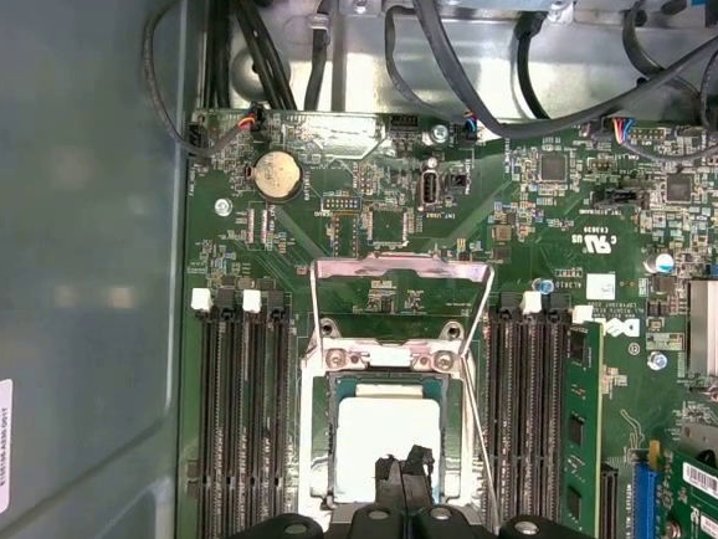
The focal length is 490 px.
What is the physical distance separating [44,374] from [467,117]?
0.550 feet

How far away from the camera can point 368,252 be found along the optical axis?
216mm

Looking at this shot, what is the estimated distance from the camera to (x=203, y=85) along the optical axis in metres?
0.23

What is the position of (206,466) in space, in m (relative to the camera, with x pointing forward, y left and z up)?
(0.212, 0.066, -0.085)

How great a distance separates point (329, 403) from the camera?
0.21 m

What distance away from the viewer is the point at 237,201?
0.22 meters

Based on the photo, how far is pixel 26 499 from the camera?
0.392 ft

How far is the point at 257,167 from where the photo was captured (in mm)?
213

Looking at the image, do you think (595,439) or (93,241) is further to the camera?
(595,439)

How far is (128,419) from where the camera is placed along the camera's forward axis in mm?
173

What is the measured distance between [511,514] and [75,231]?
0.20 meters

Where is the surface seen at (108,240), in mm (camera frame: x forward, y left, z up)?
(155, 78, 9)

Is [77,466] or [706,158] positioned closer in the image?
[77,466]

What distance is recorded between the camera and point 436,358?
0.21 meters

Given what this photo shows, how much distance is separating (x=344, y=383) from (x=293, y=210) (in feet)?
0.26

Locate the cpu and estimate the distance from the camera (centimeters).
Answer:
[375, 432], 20.7 centimeters

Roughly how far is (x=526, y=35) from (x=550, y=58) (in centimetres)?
1.8

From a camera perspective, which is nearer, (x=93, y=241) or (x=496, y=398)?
(x=93, y=241)
